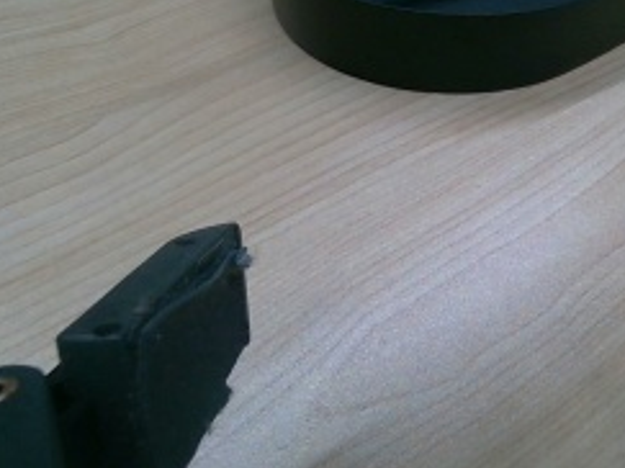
For this photo, is the point at x=255, y=353 or the point at x=507, y=155 closer to the camera? Reply in plain English.
Out of the point at x=255, y=353 and the point at x=507, y=155, closest to the camera is the point at x=255, y=353.
Which of the point at x=621, y=68 and the point at x=572, y=255 is the camera farther from? Reply in plain English.
From the camera's viewpoint, the farther of the point at x=621, y=68 and the point at x=572, y=255 is the point at x=621, y=68.
If you measured from the camera, would the point at x=399, y=312 or the point at x=225, y=183 be closer? Reply in plain English.
Between the point at x=399, y=312 and the point at x=225, y=183, the one closer to the camera is the point at x=399, y=312.
Find the distance between the point at x=320, y=222 and the camera. Answer in m. Reply in plain English.
The point at x=320, y=222 has a depth from the camera of 0.166 metres.
Estimate the real-world distance between the point at x=255, y=353 and the point at x=621, y=68. Answer in m. Reply in plain English.
Going straight from the point at x=255, y=353 to the point at x=621, y=68 covers 0.167 metres.
dist the point at x=572, y=255 to the point at x=399, y=312 in m? Reply in plain English.
The vector from the point at x=572, y=255 to the point at x=399, y=312 has a length of 0.052 metres.
